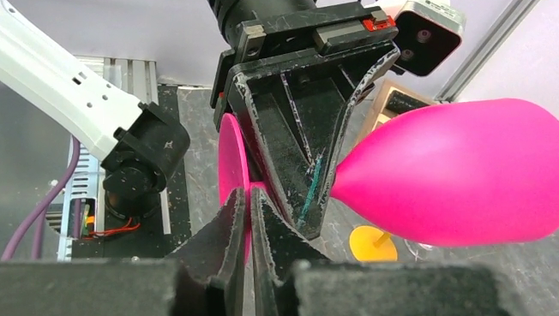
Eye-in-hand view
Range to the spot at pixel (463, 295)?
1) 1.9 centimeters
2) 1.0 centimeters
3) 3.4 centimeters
3) 3.4 centimeters
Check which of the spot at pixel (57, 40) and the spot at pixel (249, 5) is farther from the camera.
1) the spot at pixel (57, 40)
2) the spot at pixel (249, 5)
1) the spot at pixel (57, 40)
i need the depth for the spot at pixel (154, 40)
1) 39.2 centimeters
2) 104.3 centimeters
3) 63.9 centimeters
3) 63.9 centimeters
